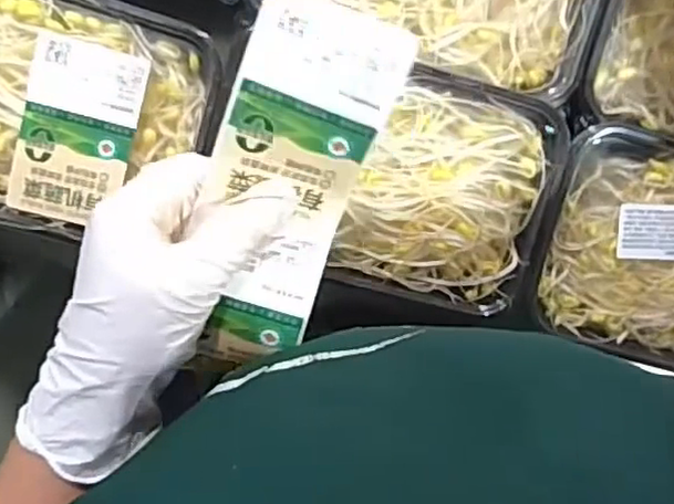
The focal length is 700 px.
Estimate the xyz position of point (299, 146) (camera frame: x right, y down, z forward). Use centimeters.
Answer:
(-1.5, -4.2, 28.0)

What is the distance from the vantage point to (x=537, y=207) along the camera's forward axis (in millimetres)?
371

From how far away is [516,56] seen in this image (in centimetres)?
37.3

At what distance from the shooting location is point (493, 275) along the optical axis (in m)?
0.376

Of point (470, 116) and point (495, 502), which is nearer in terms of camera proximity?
point (495, 502)

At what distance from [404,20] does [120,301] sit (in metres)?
0.210

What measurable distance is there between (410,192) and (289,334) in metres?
0.112

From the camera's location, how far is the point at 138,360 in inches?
10.81

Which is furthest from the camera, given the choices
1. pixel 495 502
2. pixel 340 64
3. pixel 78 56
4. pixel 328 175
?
pixel 78 56

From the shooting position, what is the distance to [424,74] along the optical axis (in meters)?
0.361

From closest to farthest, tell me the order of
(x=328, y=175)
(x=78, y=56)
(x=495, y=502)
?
(x=495, y=502), (x=328, y=175), (x=78, y=56)

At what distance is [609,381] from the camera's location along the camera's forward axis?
9.73 inches

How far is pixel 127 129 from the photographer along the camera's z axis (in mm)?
363

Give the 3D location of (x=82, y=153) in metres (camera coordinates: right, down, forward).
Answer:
(-0.130, -0.051, 0.366)

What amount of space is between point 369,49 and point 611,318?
0.218 metres

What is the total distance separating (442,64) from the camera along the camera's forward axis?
0.369 metres

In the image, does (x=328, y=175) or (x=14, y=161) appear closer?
(x=328, y=175)

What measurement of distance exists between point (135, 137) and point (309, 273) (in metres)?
0.131

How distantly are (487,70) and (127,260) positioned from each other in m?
0.217

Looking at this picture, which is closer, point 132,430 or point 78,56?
point 132,430

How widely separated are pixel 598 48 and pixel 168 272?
250 mm

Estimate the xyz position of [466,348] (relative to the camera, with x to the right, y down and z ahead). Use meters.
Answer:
(0.051, 0.038, 0.270)

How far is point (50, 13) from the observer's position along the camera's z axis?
0.362 metres
